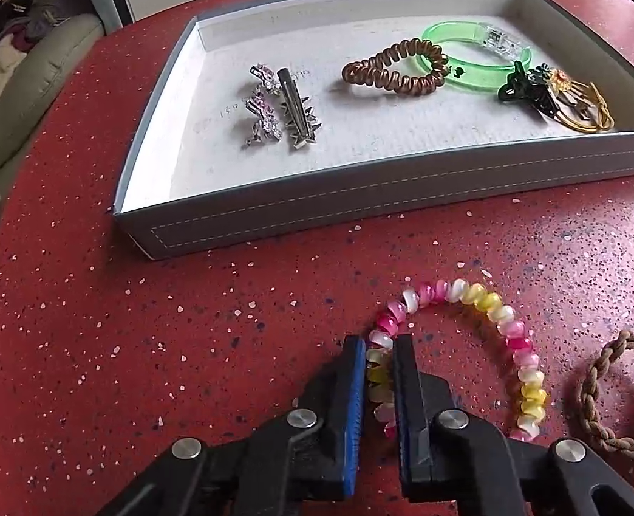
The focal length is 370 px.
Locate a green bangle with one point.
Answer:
(472, 58)

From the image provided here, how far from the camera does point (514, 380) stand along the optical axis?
0.11 metres

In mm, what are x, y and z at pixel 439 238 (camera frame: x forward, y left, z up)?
(149, -51, 8)

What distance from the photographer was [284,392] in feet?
0.42

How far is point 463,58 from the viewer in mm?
213

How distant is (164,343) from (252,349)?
4.0 centimetres

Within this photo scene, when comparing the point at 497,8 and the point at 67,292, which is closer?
the point at 67,292

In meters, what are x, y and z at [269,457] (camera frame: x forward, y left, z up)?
(0.068, 0.011, -0.040)

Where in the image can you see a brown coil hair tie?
(394,68)

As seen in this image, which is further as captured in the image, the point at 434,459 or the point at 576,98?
the point at 576,98

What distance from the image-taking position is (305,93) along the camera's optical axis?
0.21m

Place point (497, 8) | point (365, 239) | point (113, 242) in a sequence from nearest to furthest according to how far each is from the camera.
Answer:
point (365, 239) < point (113, 242) < point (497, 8)

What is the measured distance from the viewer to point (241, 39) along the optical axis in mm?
266

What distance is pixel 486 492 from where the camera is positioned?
52mm

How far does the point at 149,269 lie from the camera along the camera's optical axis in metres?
0.17

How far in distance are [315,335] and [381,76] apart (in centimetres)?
13.7

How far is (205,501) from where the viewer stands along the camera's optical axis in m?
0.06

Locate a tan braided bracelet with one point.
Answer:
[600, 381]

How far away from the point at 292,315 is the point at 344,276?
2.6cm

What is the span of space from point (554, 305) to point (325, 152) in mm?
126

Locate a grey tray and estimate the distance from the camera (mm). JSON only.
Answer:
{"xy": [376, 198], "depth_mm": 146}
